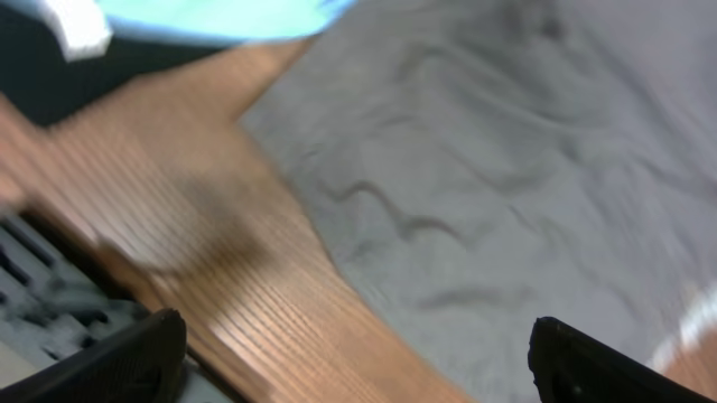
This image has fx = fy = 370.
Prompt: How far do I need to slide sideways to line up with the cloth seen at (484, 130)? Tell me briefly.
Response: Maybe 11.0 cm right.

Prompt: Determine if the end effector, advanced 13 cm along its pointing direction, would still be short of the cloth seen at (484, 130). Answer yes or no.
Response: yes

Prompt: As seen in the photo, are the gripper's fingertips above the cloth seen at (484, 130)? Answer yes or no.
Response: No.

